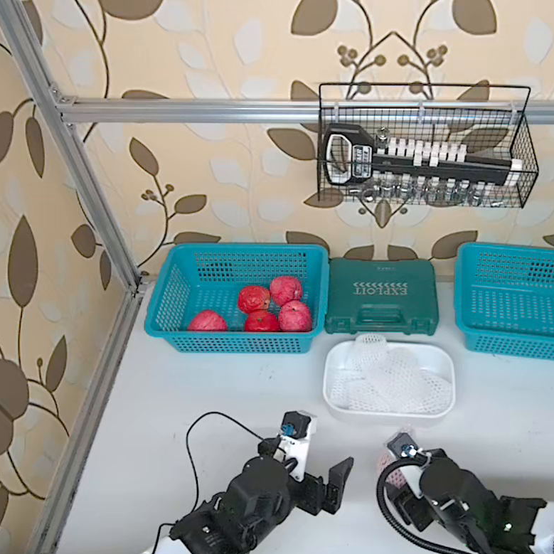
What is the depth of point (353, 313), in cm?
110.7
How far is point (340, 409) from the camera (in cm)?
94.6
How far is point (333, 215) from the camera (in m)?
1.13
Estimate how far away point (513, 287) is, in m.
1.19
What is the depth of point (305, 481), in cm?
72.5
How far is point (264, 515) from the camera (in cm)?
63.9
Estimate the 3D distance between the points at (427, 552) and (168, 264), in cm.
81.1
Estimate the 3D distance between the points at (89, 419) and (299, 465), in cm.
56.8
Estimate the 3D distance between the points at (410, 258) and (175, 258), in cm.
52.8
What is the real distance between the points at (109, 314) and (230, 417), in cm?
67.7
